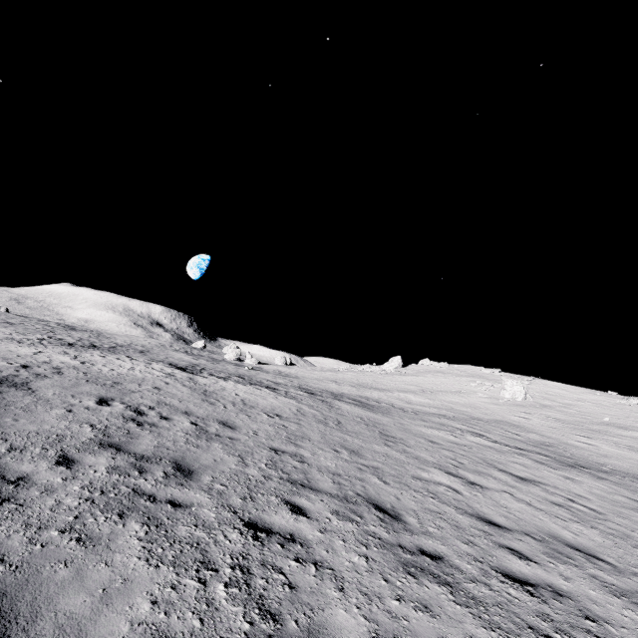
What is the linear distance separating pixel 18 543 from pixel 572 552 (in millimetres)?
9102

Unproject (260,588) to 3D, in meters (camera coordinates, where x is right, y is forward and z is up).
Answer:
(-0.66, 3.62, -3.06)

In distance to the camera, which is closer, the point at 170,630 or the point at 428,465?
the point at 170,630

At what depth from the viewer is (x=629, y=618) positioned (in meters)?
4.61

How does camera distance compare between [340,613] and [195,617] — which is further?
[340,613]

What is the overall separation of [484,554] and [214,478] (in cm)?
508

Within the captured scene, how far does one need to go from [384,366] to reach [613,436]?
37368 millimetres

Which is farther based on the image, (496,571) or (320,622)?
(496,571)

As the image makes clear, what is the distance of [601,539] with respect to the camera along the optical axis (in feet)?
24.1

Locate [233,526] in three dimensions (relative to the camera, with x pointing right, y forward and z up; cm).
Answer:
(-126, 473, -308)

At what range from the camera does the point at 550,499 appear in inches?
374

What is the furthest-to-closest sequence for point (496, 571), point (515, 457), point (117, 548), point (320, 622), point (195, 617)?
point (515, 457) → point (496, 571) → point (117, 548) → point (320, 622) → point (195, 617)

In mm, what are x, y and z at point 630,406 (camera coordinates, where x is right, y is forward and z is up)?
(36530, 37406, -10228)

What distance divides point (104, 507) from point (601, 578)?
8.26 metres

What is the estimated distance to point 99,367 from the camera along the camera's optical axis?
16.5 meters

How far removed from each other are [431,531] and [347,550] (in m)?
2.14

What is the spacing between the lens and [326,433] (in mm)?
12328

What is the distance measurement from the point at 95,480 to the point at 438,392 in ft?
131

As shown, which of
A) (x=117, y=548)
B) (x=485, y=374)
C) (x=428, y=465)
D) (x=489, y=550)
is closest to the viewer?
(x=117, y=548)

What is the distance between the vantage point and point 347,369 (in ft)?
204

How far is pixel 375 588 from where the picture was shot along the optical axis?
4.04m

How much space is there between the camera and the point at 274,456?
27.5ft

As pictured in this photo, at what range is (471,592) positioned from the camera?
14.5ft
